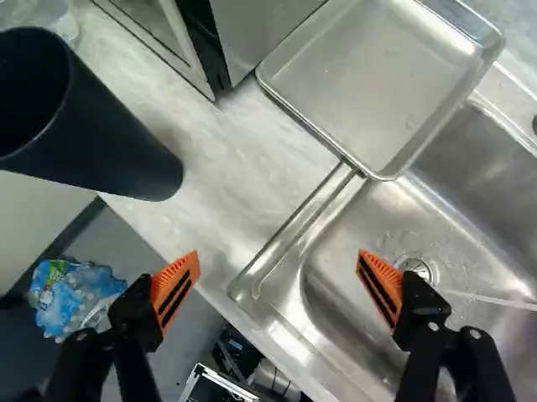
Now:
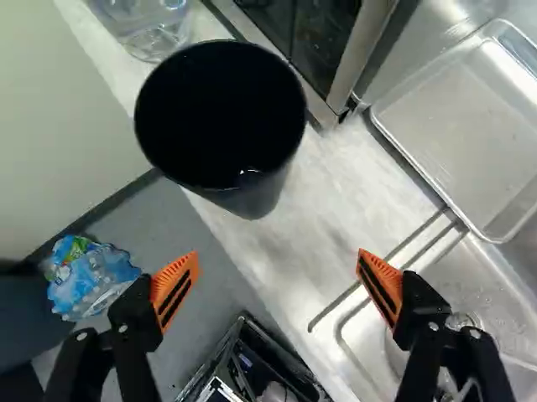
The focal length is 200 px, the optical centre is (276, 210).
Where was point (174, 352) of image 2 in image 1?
[174, 352]
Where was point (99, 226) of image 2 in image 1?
[74, 247]
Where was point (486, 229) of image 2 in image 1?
[383, 171]
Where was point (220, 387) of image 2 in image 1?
[204, 371]
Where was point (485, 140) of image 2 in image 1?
[381, 84]
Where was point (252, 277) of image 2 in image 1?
[170, 255]
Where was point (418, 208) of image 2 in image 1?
[320, 161]
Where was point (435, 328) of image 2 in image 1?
on the gripper
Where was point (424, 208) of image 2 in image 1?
[326, 160]
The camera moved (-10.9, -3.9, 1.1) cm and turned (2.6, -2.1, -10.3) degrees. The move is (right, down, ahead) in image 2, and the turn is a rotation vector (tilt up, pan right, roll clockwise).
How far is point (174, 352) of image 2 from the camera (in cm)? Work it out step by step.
Match in image 1: (174, 352)
Lens distortion: small
With the camera's turn undone = (174, 352) rotated by (-2.6, 2.1, 10.3) degrees = (155, 343)
Parallax in x = 155 - 174 = -19 px
Pixels from centre = 155 - 276 = -121 px
Depth = (focal length * move right - pixels from centre * move ahead) / parallax = (200 * (-10.9) - (-121) * 1.1) / (-19) = (-2180 - (-133.1)) / (-19) = -2046.9 / (-19) = 107.7 cm
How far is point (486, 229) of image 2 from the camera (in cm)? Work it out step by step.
Match in image 1: (383, 171)
Lens distortion: too large to triangulate
Depth by eye ~ 25.1 cm
